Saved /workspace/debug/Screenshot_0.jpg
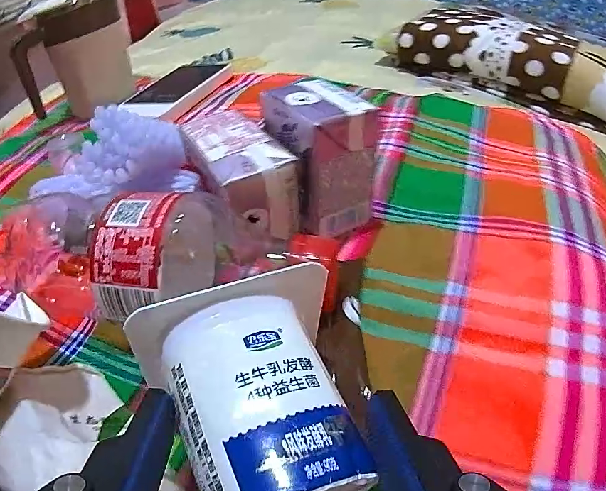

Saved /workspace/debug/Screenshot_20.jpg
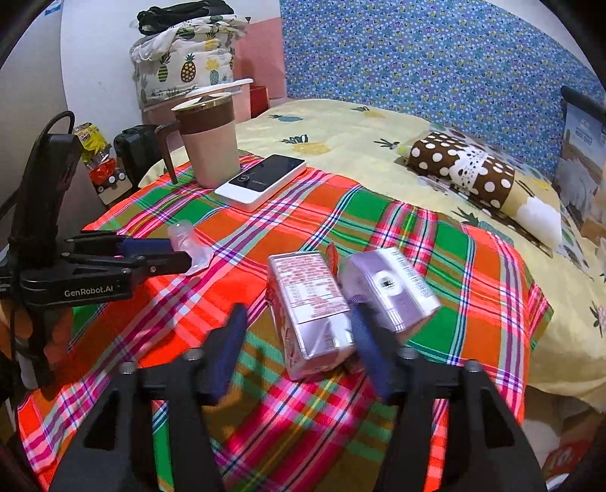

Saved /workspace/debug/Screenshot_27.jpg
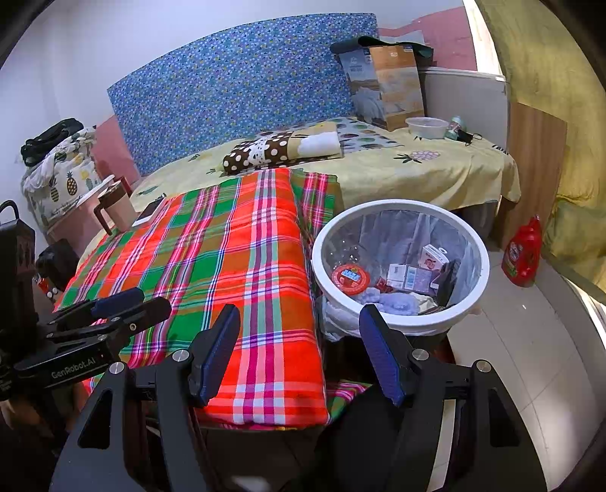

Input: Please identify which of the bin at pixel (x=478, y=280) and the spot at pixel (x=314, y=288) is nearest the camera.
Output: The bin at pixel (x=478, y=280).
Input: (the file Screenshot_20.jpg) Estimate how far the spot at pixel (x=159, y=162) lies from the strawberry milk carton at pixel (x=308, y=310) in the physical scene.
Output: Approx. 776 millimetres.
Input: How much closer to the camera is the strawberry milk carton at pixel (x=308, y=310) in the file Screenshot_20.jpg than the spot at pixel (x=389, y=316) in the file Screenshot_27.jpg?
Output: 73 millimetres.
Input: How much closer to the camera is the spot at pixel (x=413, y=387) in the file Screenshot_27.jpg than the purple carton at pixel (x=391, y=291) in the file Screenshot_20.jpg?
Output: 58 millimetres.
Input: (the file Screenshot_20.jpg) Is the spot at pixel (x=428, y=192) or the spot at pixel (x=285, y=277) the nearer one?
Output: The spot at pixel (x=285, y=277).
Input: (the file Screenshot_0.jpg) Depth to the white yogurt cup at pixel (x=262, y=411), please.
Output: Approx. 97 millimetres.
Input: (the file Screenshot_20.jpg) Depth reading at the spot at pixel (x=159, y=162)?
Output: Approx. 651 millimetres.
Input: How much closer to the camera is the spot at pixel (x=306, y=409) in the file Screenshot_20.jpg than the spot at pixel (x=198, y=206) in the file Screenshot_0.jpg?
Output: 36 millimetres.
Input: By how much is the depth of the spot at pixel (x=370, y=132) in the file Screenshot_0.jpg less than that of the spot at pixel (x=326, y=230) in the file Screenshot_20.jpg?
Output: 50 millimetres.
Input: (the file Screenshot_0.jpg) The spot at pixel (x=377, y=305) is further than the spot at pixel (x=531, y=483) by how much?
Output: Approx. 68 millimetres.
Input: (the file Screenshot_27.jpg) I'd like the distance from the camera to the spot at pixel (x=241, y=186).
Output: Approx. 527 millimetres.
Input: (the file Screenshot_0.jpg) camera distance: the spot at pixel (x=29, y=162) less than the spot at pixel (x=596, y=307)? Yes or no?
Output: No.
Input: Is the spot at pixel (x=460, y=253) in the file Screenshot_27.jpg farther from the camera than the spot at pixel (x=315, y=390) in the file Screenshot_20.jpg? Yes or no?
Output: Yes.
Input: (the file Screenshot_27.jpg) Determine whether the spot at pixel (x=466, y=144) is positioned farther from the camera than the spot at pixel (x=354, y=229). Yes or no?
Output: Yes.
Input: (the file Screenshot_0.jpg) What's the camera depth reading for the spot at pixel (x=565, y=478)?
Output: Approx. 123 millimetres.
